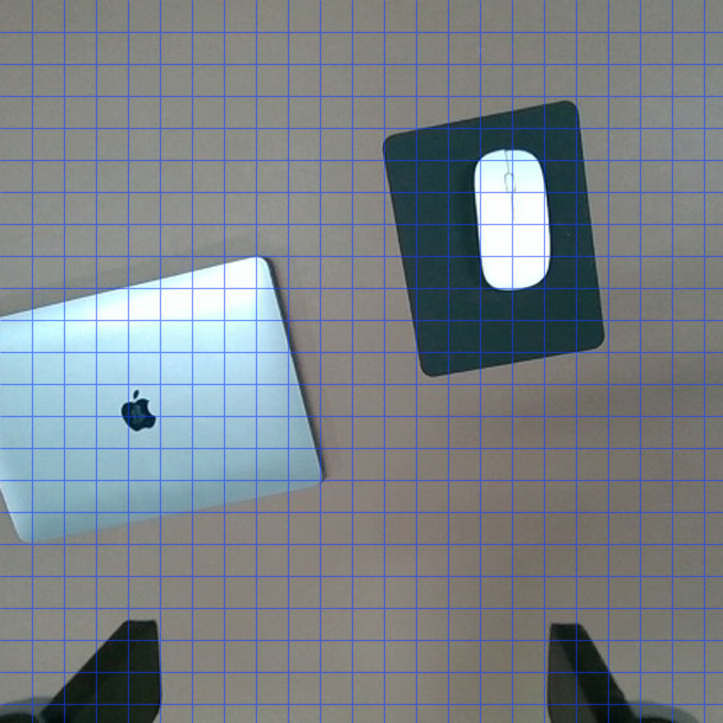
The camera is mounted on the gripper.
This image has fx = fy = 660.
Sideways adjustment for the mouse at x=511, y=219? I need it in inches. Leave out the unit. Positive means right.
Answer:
4.1
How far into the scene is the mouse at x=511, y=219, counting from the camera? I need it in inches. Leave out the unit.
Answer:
21.4
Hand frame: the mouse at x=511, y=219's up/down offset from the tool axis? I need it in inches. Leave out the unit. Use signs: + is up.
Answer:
7.2
